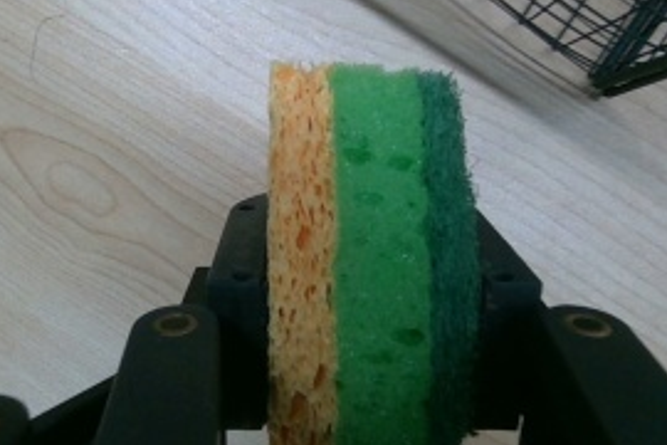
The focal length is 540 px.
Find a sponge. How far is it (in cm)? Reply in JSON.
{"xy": [369, 221], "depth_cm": 7.1}
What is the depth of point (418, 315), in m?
0.07
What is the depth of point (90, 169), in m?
0.17
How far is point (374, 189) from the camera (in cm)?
7.1
